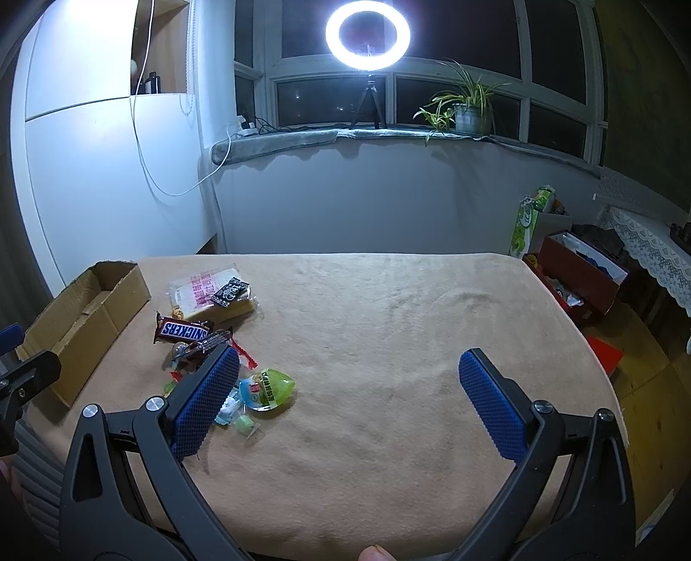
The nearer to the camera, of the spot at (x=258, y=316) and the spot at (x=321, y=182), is the spot at (x=258, y=316).
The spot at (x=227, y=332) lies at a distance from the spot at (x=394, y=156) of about 0.694 m.
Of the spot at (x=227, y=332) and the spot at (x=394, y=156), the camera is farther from the spot at (x=394, y=156).
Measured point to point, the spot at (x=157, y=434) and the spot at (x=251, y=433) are 0.178 m apart.
